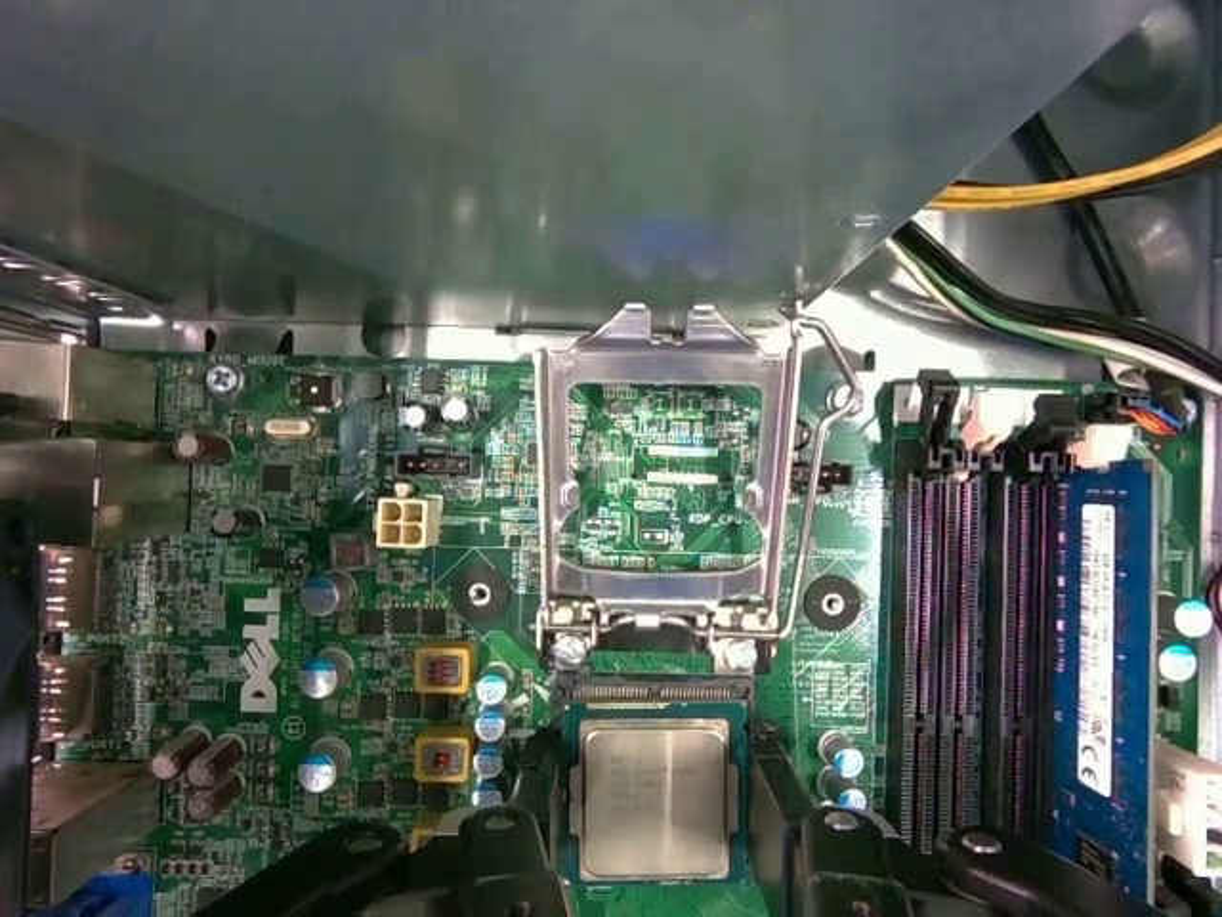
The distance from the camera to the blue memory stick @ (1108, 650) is 138 millimeters.
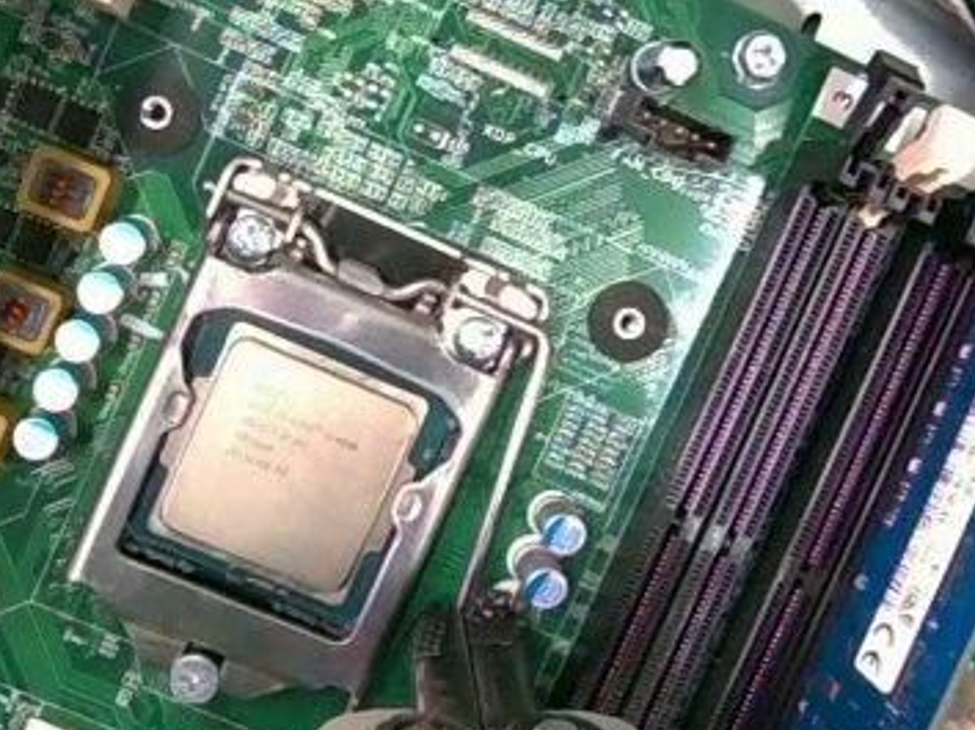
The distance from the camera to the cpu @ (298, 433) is 154 millimeters.
